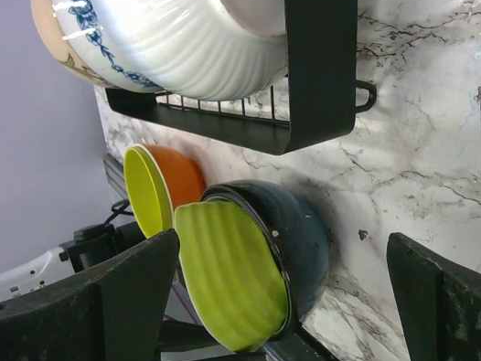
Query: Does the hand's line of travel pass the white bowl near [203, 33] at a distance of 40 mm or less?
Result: No
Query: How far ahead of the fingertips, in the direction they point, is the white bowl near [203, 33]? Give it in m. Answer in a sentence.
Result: Depth-wise, along the approach, the white bowl near [203, 33] lies in front of the fingers by 0.070 m.
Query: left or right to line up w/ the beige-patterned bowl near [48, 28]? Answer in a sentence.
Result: With respect to the fingers, the beige-patterned bowl near [48, 28] is located on the left.
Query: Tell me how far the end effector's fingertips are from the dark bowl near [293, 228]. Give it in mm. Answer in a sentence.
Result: The distance separating the dark bowl near [293, 228] from the fingertips is 86 mm.
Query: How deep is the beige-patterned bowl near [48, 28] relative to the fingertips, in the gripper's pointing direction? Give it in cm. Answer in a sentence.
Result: The approach-axis offset between the TCP and the beige-patterned bowl near [48, 28] is 19.3 cm.
